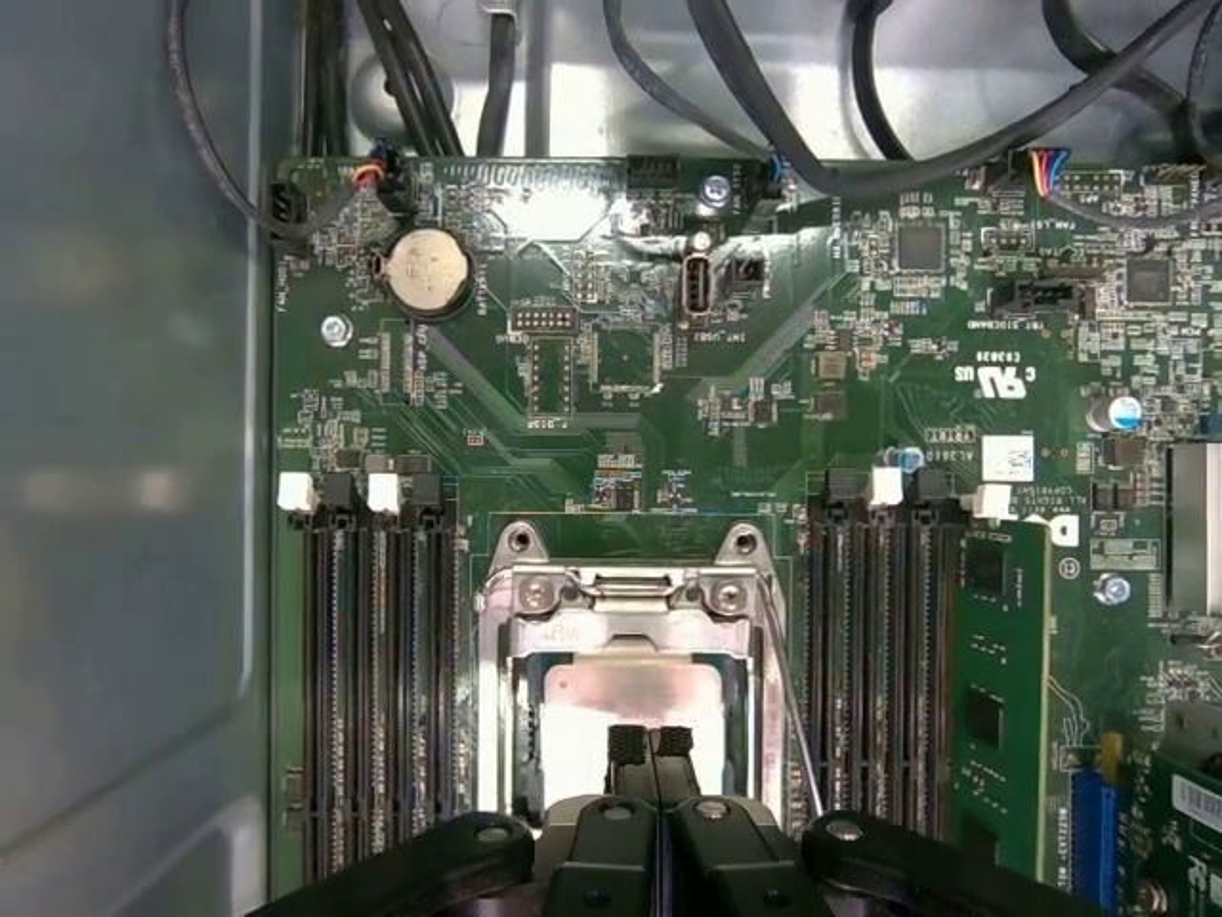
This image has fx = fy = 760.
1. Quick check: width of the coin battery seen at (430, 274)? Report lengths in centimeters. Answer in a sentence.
My estimate is 2.3 cm.
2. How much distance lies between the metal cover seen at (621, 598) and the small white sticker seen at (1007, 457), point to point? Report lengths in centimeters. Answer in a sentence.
It's about 10.3 cm.
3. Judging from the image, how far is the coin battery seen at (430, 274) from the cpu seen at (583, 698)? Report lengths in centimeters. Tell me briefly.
Straight line: 10.8 cm.
